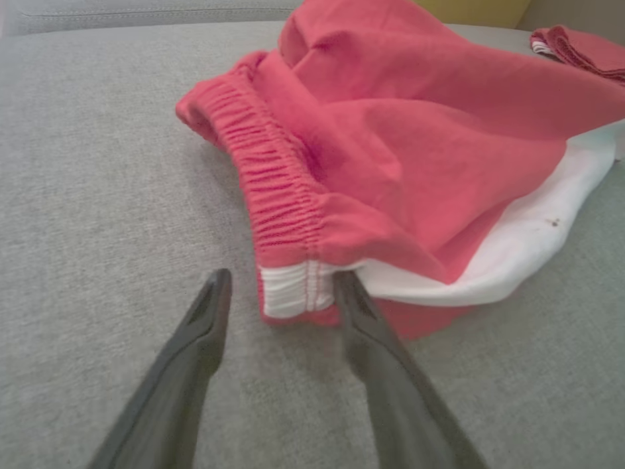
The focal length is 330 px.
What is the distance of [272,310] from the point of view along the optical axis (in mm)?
101

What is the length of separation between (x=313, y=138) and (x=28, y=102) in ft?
0.583

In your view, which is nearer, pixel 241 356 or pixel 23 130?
pixel 241 356

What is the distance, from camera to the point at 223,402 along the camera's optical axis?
0.101 metres

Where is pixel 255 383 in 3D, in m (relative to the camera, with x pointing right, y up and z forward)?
(-0.019, -0.050, 0.106)

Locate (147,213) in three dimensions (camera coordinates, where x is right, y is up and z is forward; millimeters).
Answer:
(-72, 9, 136)

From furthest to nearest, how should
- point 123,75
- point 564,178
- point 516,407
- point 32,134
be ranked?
point 123,75 > point 564,178 > point 32,134 > point 516,407

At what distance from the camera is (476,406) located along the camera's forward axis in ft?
0.397

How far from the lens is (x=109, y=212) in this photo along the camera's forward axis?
0.433 feet

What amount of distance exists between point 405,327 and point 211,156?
0.401ft

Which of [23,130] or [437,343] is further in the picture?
[23,130]

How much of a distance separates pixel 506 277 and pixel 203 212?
0.126 metres

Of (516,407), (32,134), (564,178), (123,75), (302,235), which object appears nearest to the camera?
(302,235)

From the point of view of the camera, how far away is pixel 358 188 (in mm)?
114

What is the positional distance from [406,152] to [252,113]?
0.063 meters

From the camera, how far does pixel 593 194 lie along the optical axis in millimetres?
214

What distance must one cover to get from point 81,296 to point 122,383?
0.037m

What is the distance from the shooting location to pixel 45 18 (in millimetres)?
377

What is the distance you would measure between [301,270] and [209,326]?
0.034 metres

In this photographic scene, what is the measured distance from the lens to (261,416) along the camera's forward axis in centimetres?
10.1

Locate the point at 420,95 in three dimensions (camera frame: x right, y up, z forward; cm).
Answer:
(4.8, 6.2, 15.1)

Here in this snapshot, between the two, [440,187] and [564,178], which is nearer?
[440,187]

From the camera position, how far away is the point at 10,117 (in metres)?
0.159
